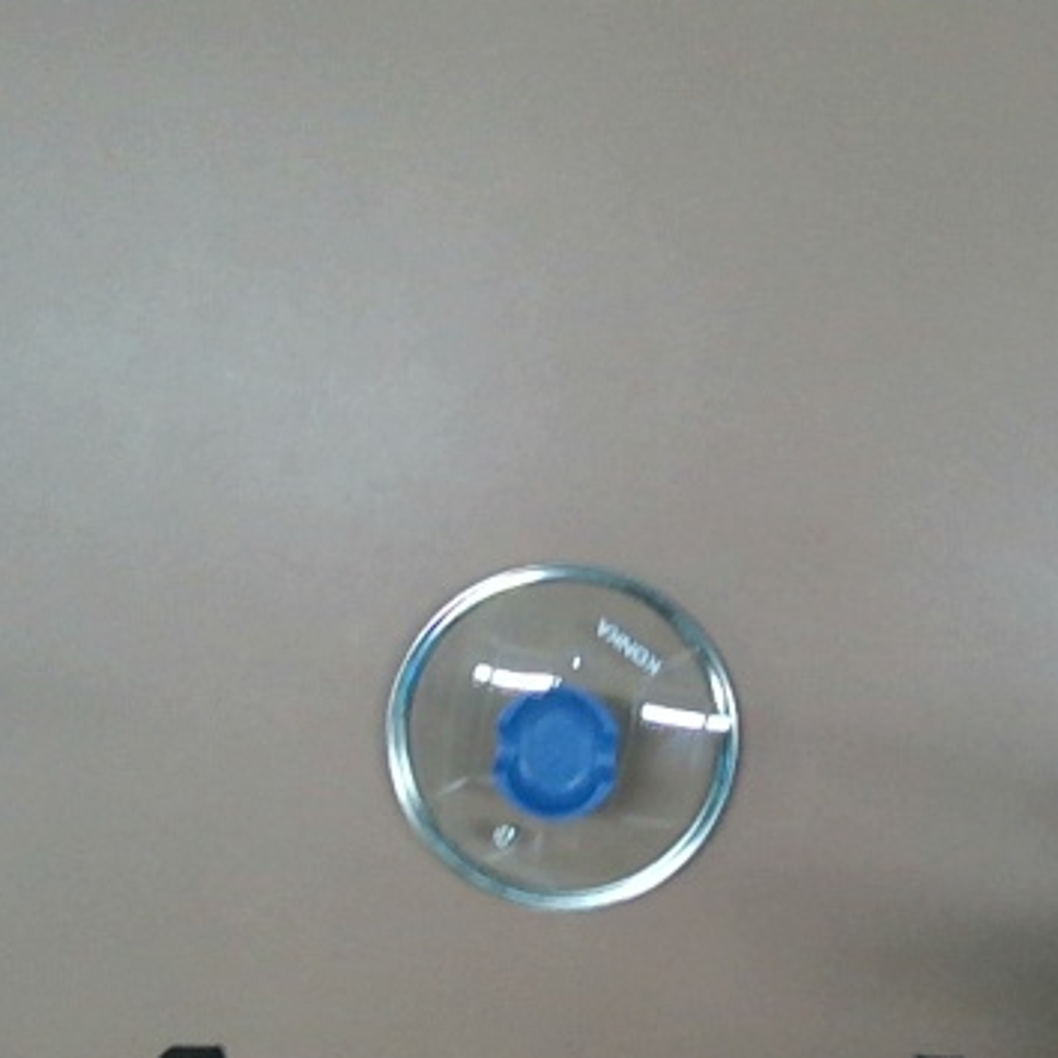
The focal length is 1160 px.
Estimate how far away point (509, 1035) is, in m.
0.60
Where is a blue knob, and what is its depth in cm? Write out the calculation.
Location: (557, 760)
Edge pixels: (552, 818), (562, 687)
Apparent span = √((562 − 552)² + (818 − 687)²) = 131 px
Physical span ≈ 6.0 cm
Distance = focal length × physical span / apparent span = 1160 × 6.0 / 131 = 53.1 cm
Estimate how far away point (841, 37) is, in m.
0.54
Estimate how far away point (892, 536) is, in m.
0.57
